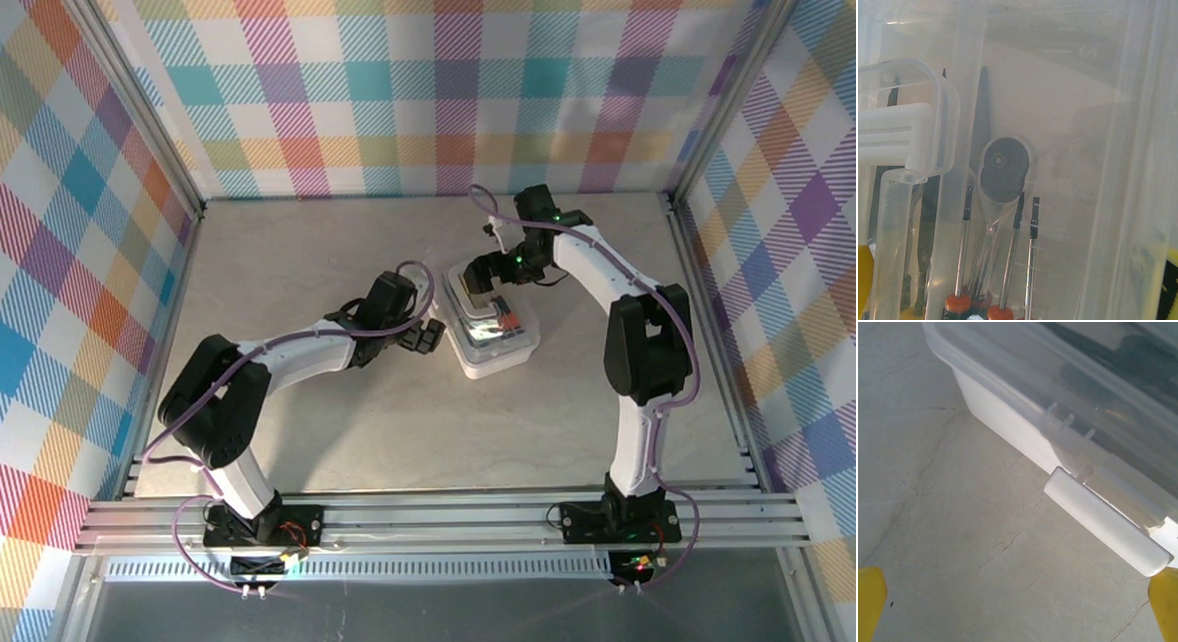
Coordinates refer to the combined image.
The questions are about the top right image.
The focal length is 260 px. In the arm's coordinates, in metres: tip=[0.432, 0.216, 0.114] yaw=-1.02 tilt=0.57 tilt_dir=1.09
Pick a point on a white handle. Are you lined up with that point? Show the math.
White handle: pixel (870, 133)
Going straight down, the gripper lands at: (1045, 214)
Error right in the picture ≈ -0.041 m
Error up in the picture ≈ 0.045 m
Picture right, in the arm's axes = (cos(yaw), sin(yaw)) = (cos(-1.02), sin(-1.02)) = (0.523, -0.852)
Picture up, in the arm's axes = (-sin(yaw), cos(yaw)) = (0.852, 0.523)
Move = error right · picture right + error up · picture up = -0.041 · (0.523, -0.852) + 0.045 · (0.852, 0.523) = (0.017, 0.058) m
Goal = tip + move = (0.432, 0.216) + (0.017, 0.058) = (0.449, 0.274) m
Distance to move = √(0.017² + 0.058²) = 0.060 m
Lined up (within 0.02 m)? 0.060 ≥ 0.02, so no
